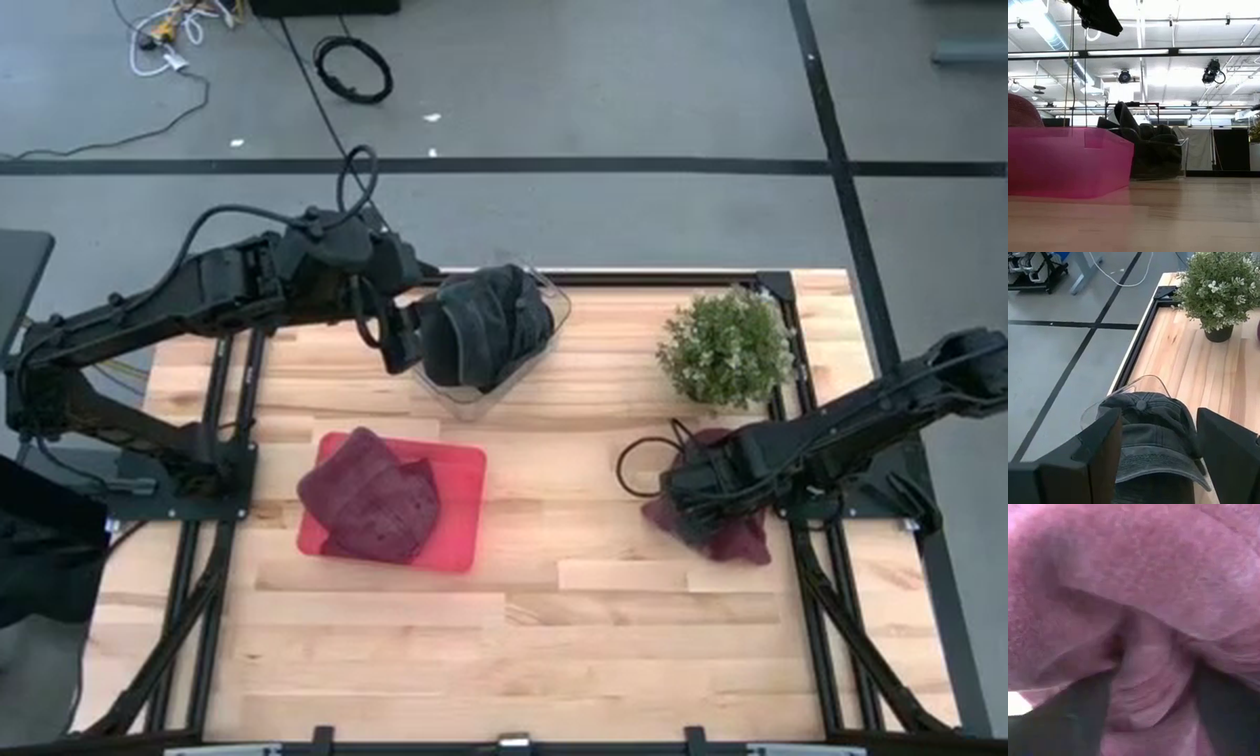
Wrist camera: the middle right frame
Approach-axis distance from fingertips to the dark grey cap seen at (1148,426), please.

That'd be 7.5 in.

